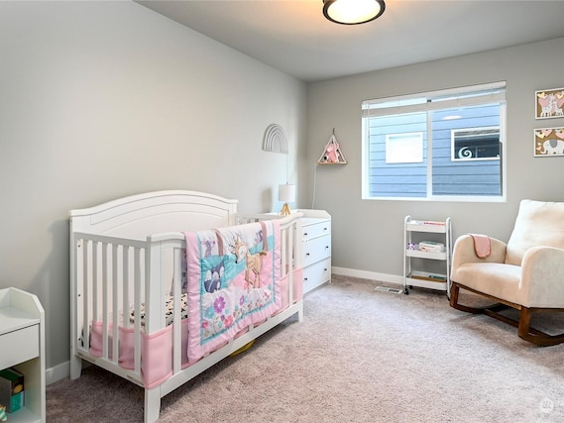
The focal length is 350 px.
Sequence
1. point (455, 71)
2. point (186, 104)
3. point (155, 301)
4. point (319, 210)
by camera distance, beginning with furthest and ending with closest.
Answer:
point (319, 210), point (455, 71), point (186, 104), point (155, 301)

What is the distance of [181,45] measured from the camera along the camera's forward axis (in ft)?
8.81

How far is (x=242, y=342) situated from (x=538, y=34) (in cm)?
334

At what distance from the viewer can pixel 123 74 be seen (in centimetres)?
230

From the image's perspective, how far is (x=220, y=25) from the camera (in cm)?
270

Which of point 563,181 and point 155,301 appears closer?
point 155,301

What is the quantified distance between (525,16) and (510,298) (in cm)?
205

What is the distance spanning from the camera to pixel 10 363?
147cm

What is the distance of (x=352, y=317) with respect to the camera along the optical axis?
9.25ft

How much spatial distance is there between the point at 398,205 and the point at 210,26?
98.8 inches

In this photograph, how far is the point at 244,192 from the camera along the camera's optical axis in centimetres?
335

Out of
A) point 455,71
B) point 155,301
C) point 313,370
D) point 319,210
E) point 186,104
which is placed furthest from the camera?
point 319,210

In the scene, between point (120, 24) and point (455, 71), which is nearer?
point (120, 24)

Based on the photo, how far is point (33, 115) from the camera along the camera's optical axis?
187cm

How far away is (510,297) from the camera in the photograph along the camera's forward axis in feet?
7.78

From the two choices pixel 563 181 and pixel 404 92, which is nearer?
pixel 563 181

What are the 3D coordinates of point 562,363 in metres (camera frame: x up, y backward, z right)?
(-0.91, -2.02, 1.67)

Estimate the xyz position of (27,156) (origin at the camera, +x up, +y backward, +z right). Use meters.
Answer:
(0.29, -1.86, -1.31)

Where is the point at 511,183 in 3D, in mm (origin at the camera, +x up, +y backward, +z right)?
(256, -3142, 2124)

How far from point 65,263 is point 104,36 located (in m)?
1.38

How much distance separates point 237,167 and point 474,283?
2208 mm

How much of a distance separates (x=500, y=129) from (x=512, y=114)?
19 cm

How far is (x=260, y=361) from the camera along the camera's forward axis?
2143 millimetres
